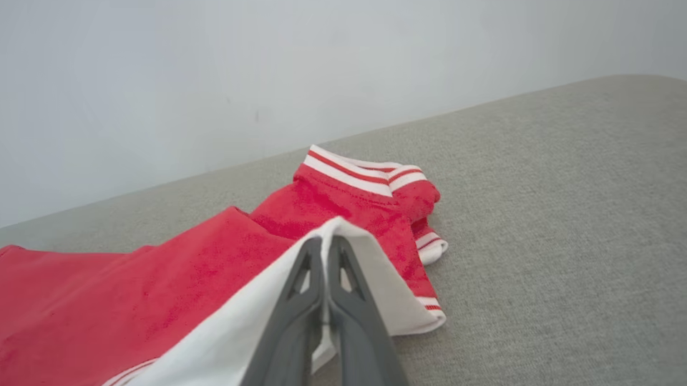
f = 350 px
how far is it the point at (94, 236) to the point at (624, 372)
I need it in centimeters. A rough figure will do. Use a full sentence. The vector from the point at (94, 236) to the point at (624, 372) has a length of 43 centimeters.
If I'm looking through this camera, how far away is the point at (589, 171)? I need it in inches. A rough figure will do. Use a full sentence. In camera coordinates, the point at (589, 171) has a depth of 10 inches.
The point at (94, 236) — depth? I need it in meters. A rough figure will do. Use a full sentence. Along the camera's viewing axis, the point at (94, 236) is 0.35 meters out.
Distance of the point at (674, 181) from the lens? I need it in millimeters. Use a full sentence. In camera coordinates, the point at (674, 181) has a depth of 225 millimeters.
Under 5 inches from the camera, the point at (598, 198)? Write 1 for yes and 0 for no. 0
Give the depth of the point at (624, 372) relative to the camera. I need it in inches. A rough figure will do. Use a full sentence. Relative to the camera, the point at (624, 372) sits at a depth of 5 inches.
